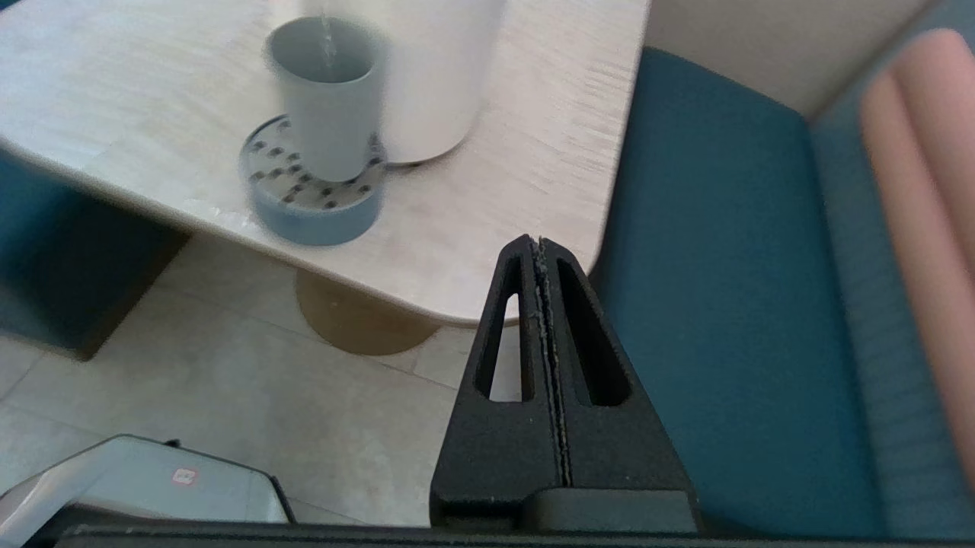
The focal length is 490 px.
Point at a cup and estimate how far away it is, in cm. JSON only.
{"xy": [346, 90], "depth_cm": 33.6}
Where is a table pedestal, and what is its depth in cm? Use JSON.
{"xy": [370, 328], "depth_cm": 118.5}
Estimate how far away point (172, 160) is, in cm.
45.4
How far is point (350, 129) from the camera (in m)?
0.373
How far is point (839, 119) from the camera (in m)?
1.272
